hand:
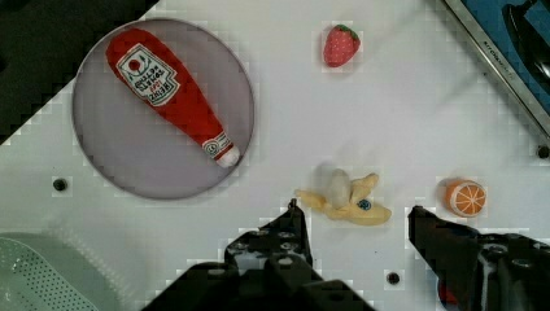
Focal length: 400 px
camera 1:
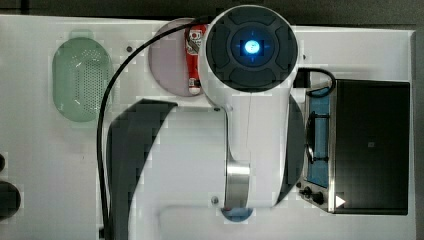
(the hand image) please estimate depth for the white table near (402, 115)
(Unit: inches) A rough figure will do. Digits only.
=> 22
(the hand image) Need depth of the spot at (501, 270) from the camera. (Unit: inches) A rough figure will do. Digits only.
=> 5
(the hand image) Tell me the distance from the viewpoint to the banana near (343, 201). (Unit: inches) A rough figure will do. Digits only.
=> 21
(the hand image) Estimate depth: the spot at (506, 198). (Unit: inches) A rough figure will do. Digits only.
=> 22
